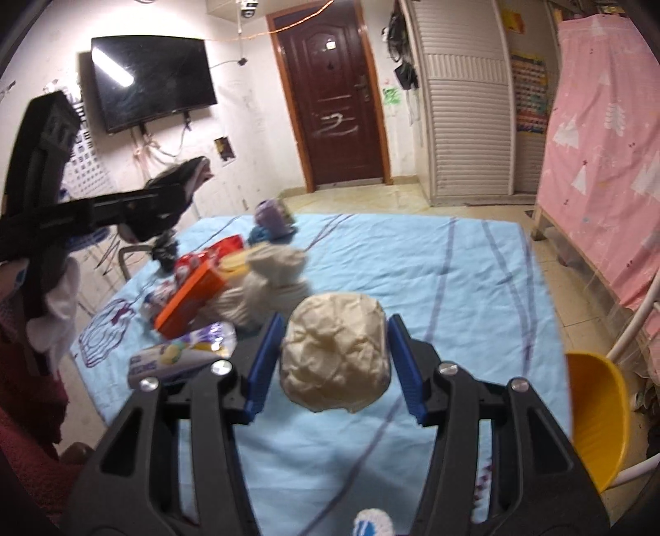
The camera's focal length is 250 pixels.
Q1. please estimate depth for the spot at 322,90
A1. 82.3 in

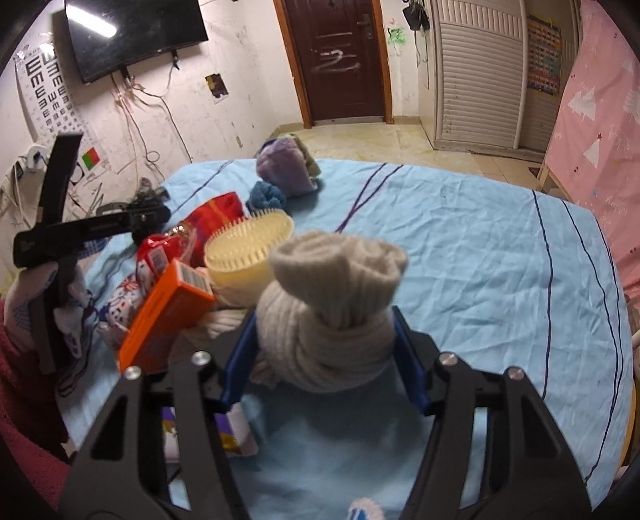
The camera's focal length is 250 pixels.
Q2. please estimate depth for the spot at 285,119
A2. 91.3 in

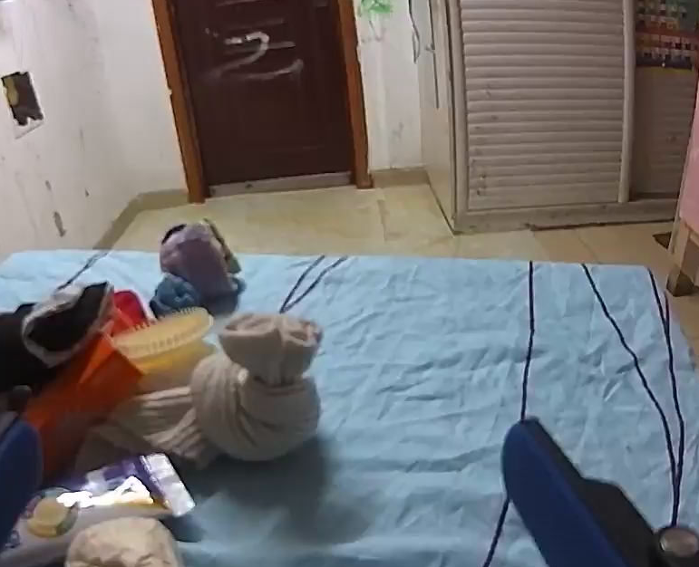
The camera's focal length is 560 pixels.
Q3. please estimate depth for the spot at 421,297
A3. 15.0 in

